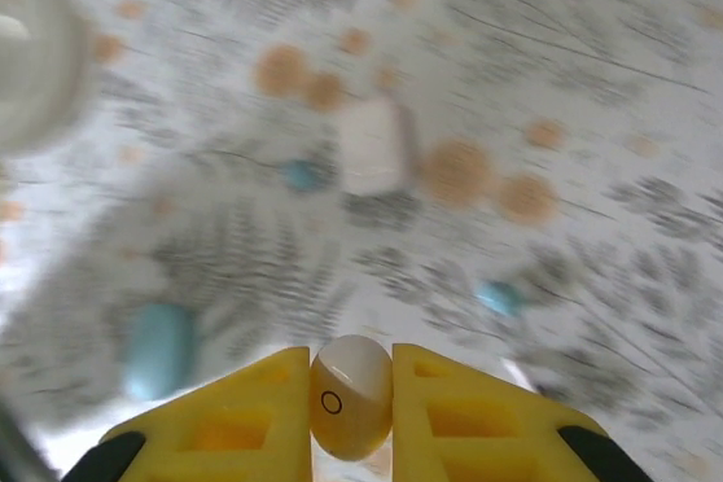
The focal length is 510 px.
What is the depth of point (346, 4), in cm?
35.3
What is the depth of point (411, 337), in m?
0.283
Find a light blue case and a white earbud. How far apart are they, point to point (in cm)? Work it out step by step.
Light blue case: at (158, 349), depth ~ 31.3 cm
White earbud: at (350, 394), depth ~ 8.2 cm
Difference across the image ~ 13.6 cm
Depth difference = 31.3 - 8.2 = 23.1 cm
Straight-line distance = sqrt(difference across the image**2 + depth difference**2) = sqrt(13.6**2 + 23.1**2) = 26.8 cm
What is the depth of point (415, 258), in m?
0.293
